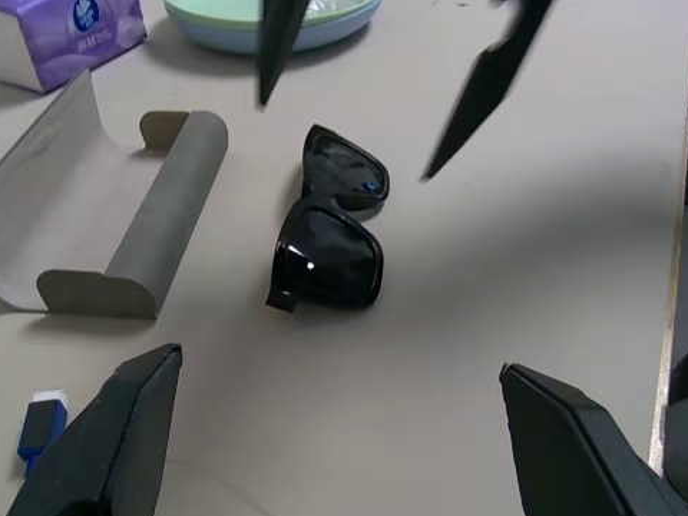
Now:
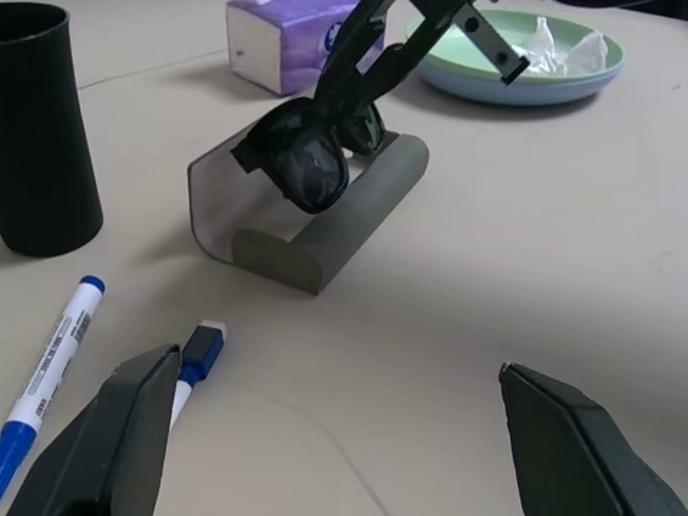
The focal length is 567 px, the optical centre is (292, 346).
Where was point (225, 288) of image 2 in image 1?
[48, 344]
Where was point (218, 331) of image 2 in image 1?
[56, 402]
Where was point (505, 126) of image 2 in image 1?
[292, 77]
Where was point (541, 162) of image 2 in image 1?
[338, 108]
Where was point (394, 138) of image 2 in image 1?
[185, 118]
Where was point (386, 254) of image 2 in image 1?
[215, 251]
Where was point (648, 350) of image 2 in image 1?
[493, 279]
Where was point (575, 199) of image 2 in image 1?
[382, 140]
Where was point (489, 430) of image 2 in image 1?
[377, 414]
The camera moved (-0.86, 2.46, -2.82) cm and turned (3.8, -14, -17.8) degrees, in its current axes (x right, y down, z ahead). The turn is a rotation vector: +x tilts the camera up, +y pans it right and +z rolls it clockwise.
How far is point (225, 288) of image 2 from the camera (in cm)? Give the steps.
Match in image 1: (48, 344)
Lens distortion: small
Corrected for the turn = (48, 344) rotated by (-3.8, 14, 17.8) degrees = (203, 331)
Shift in y = 331 - 288 = 43 px
Pixels from centre = 331 - 346 = -15 px
Depth = (focal length * move down - pixels from centre * move ahead) / shift = (567 * 2.46 - (-15) * (-2.82)) / 43 = (1394.82 - 42.3) / 43 = 1352.52 / 43 = 31.5 cm
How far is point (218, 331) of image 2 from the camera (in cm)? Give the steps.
Match in image 1: (56, 402)
Lens distortion: small
Corrected for the turn = (56, 402) rotated by (-3.8, 14, 17.8) degrees = (193, 385)
Shift in y = 385 - 331 = 54 px
Pixels from centre = 385 - 346 = 39 px
Depth = (focal length * move down - pixels from centre * move ahead) / shift = (567 * 2.46 - 39 * (-2.82)) / 54 = (1394.82 - (-109.98)) / 54 = 1504.8 / 54 = 27.9 cm
